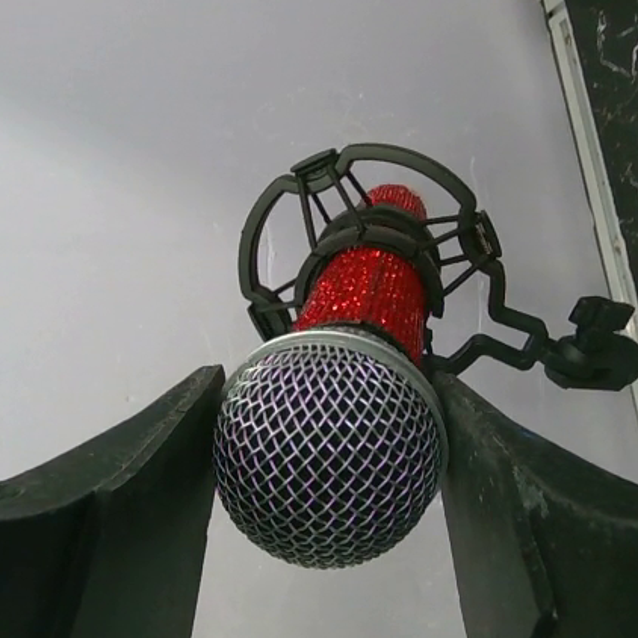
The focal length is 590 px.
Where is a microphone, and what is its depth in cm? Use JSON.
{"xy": [333, 448], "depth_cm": 11.0}
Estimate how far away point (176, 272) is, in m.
0.379
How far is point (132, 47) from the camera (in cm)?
39.4
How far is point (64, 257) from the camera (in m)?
0.347
